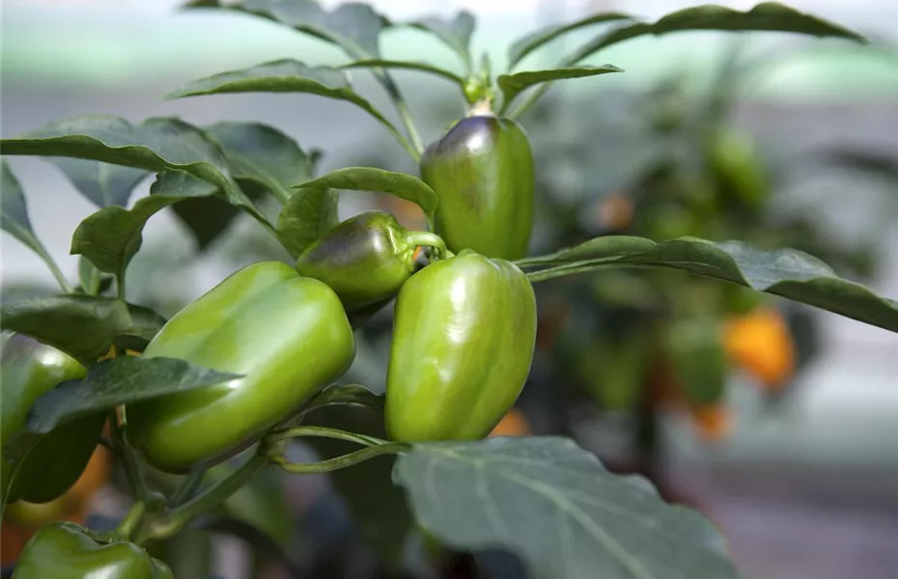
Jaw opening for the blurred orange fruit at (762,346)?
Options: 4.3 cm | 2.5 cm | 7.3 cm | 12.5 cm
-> 4.3 cm
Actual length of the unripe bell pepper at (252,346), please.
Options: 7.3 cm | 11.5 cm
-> 7.3 cm
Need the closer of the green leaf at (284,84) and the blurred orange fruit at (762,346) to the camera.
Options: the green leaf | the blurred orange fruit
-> the green leaf
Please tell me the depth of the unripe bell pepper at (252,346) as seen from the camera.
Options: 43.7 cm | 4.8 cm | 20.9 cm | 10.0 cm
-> 43.7 cm
